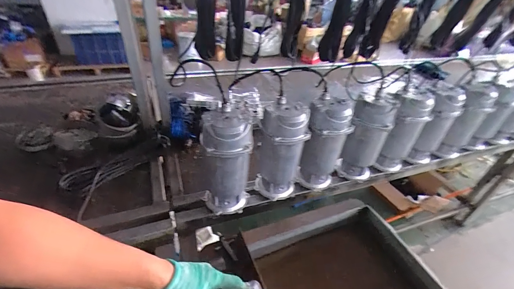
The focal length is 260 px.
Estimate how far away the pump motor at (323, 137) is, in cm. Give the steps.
Edge pixels: (335, 97), (318, 189)
Actual span ≈ 29.7 cm
Span in pixels = sqrt((335 - 318)^2 + (189 - 97)^2) = 94 px
Distance from the camera = focal length * actual span / span in pixels = 260 * 29.7 / 94 = 82.1 cm
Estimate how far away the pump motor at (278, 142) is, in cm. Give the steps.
Edge pixels: (284, 97), (274, 200)
Actual span ≈ 32.2 cm
Span in pixels = sqrt((284 - 274)^2 + (200 - 97)^2) = 103 px
Distance from the camera = focal length * actual span / span in pixels = 260 * 32.2 / 103 = 81.3 cm
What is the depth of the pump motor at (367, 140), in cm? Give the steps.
Edge pixels: (381, 89), (354, 180)
Actual span ≈ 32.5 cm
Span in pixels = sqrt((381 - 354)^2 + (180 - 89)^2) = 95 px
Distance from the camera = focal length * actual span / span in pixels = 260 * 32.5 / 95 = 88.9 cm
